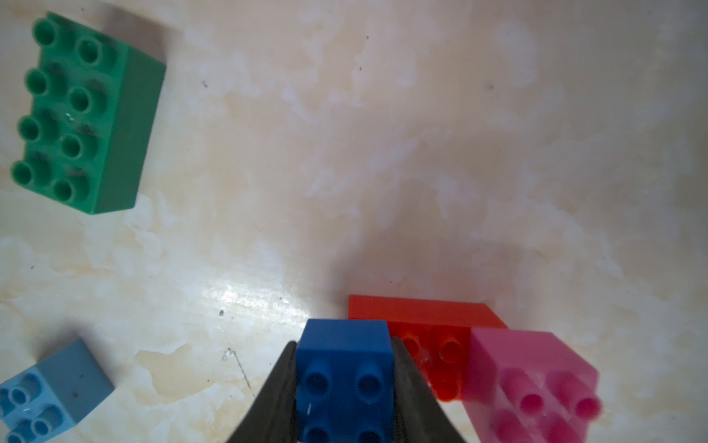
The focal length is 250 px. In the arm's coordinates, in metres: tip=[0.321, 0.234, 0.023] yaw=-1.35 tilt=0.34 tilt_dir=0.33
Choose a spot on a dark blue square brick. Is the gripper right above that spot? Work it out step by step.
Dark blue square brick: at (345, 353)
Spot straight below the gripper: (347, 356)
Gap right in the picture ~ 0.000 m
Gap up in the picture ~ 0.015 m
Picture right, in the arm's axes = (cos(yaw), sin(yaw)) = (cos(-1.35), sin(-1.35)) = (0.219, -0.976)
Picture up, in the arm's axes = (-sin(yaw), cos(yaw)) = (0.976, 0.219)
Move = gap right * picture right + gap up * picture up = 0.000 * (0.219, -0.976) + 0.015 * (0.976, 0.219) = (0.015, 0.003) m
New position = tip + move = (0.321, 0.234) + (0.015, 0.003) = (0.336, 0.237) m
Distance to move = sqrt(0.015**2 + 0.003**2) = 0.015 m
Lined up (within 0.02 m)? 0.015 < 0.02, so yes
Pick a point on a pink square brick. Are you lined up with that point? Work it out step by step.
Pink square brick: at (529, 399)
Spot straight below the gripper: (347, 356)
Gap right in the picture ~ 0.054 m
Gap up in the picture ~ 0.004 m
Picture right, in the arm's axes = (cos(yaw), sin(yaw)) = (cos(-1.35), sin(-1.35)) = (0.219, -0.976)
Picture up, in the arm's axes = (-sin(yaw), cos(yaw)) = (0.976, 0.219)
Move = gap right * picture right + gap up * picture up = 0.054 * (0.219, -0.976) + 0.004 * (0.976, 0.219) = (0.016, -0.052) m
New position = tip + move = (0.321, 0.234) + (0.016, -0.052) = (0.337, 0.182) m
Distance to move = sqrt(0.016**2 + (-0.052)**2) = 0.054 m
Lined up (within 0.02 m)? 0.054 >= 0.02, so no
